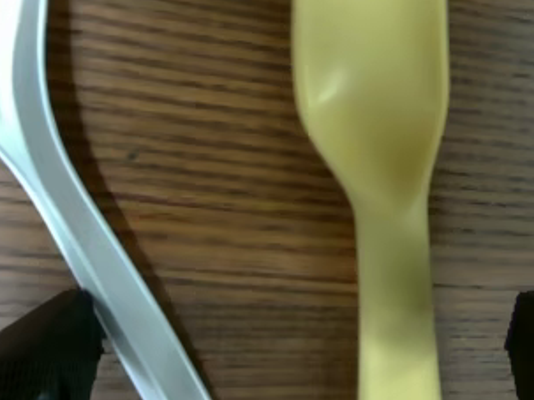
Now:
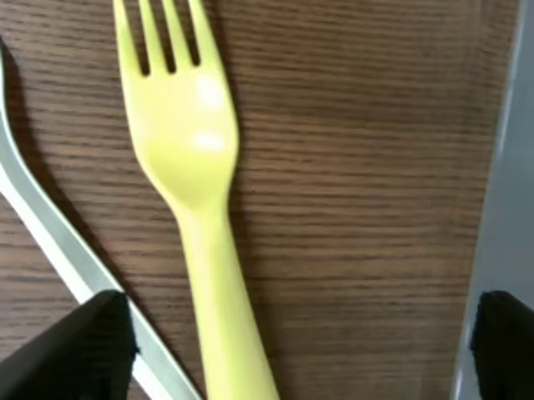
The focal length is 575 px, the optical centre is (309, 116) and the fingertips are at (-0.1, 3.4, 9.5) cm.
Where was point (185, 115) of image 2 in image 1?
[379, 56]
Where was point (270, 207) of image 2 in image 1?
[464, 192]
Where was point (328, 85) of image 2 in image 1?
out of view
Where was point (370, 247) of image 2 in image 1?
out of view
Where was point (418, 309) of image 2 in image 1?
out of view
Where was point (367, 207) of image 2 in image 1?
out of view
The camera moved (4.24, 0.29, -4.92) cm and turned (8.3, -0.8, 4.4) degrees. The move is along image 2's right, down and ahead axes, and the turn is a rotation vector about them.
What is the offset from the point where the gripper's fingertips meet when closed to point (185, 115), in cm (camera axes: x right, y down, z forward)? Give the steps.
Same point in image 1: (379, 56)
Lens distortion: small
With the camera's turn undone = (379, 56) rotated by (-8.3, 0.8, -4.4) degrees = (385, 134)
Disparity in x = 385 − 185 = 200 px
Pixels from centre = 385 − 309 = 76 px
Depth = (focal length × move right − pixels from centre × move ahead) / disparity = (575 × 4.24 − 76 × (-4.92)) / 200 = (2438 − (-373.92)) / 200 = 2811.92 / 200 = 14.1 cm
Right of the camera = (x − centre x) × depth / focal length = (185 − 309) × 14.1 / 575 = -3.0 cm
Down from the camera = (y − centre y) × depth / focal length = (115 − 116) × 14.1 / 575 = 0.0 cm
Offset = (right, down, depth) − fingertips = (-3.0, 0.0, 14.1) − (-0.1, 3.4, 9.5) = (-2.9, -3.4, 4.6) cm
Would the fingertips close on that exact spot? no
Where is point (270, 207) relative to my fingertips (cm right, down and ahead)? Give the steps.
Same point in image 1: (464, 192)
Lens distortion: small
With the camera's turn undone = (464, 192) rotated by (-8.3, 0.8, -4.4) degrees = (486, 266)
Disparity in x = 486 − 270 = 216 px
Pixels from centre = 486 − 309 = 177 px
Depth = (focal length × move right − pixels from centre × move ahead) / disparity = (575 × 4.24 − 177 × (-4.92)) / 216 = (2438 − (-870.84)) / 216 = 3308.84 / 216 = 15.3 cm
Right of the camera = (x − centre x) × depth / focal length = (270 − 309) × 15.3 / 575 = -1.0 cm
Down from the camera = (y − centre y) × depth / focal length = (207 − 116) × 15.3 / 575 = 2.4 cm
Offset = (right, down, depth) − fingertips = (-1.0, 2.4, 15.3) − (-0.1, 3.4, 9.5) = (-0.9, -1.0, 5.8) cm
Would the fingertips close on that exact spot? no
